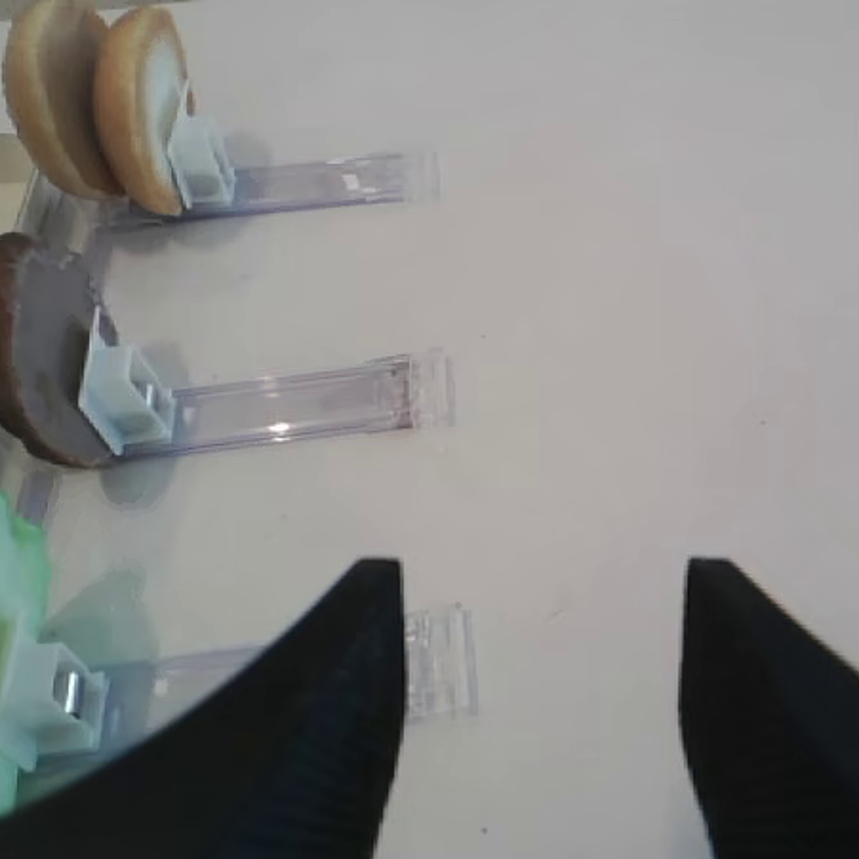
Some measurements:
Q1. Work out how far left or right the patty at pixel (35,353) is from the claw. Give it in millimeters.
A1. left by 179

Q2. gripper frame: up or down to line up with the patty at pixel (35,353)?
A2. down

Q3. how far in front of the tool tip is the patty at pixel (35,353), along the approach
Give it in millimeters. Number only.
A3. 215

